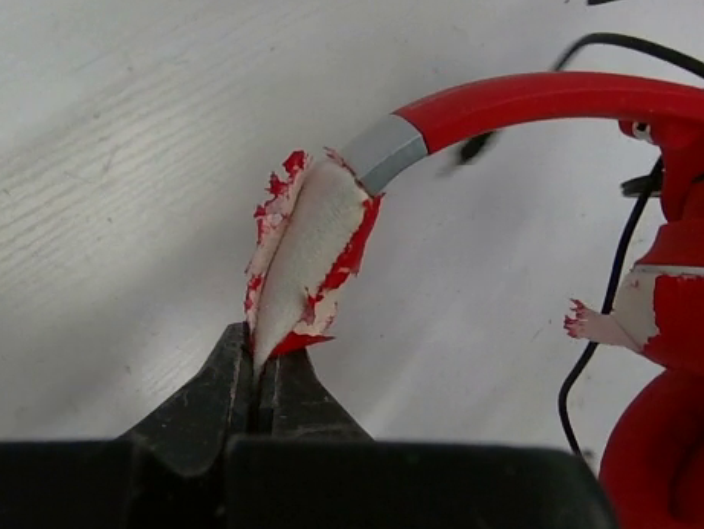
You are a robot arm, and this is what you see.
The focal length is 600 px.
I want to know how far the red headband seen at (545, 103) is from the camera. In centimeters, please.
12.6cm
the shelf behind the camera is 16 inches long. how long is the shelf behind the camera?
16 inches
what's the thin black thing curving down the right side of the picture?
a black cable
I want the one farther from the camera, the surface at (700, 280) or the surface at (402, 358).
The surface at (402, 358)
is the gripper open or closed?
closed, pinching something
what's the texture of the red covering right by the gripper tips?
torn and peeling
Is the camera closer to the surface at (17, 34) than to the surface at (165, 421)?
No
